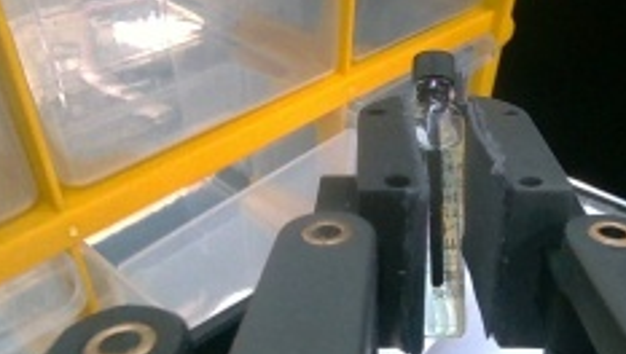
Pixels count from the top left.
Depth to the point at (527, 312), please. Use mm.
approx. 86 millimeters
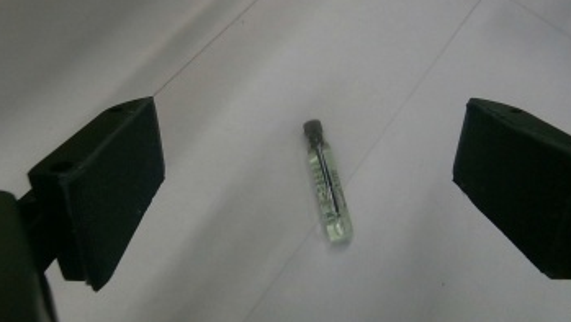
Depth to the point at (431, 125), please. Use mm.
approx. 171 millimeters
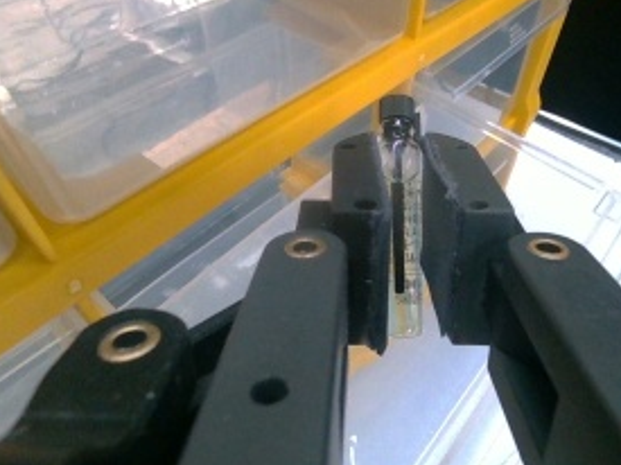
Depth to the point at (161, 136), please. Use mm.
approx. 108 millimeters
